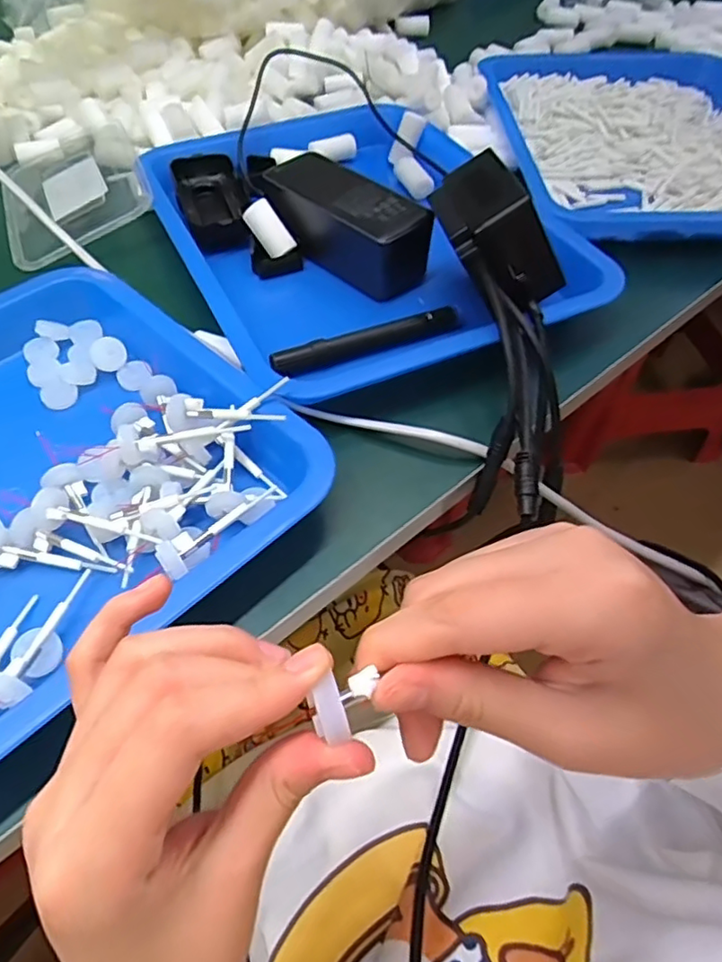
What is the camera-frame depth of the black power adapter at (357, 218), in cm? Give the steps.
Edges: (261, 183), (427, 267)
Real size parallel to the image plane ≈ 13.4 cm
Size in the image = sqrt((427 - 261)^2 + (267 - 183)^2) = 186 px
Focal length ≈ 600 px
Depth = focal length * real size / size in the image = 600 * 13.4 / 186 = 43.2 cm
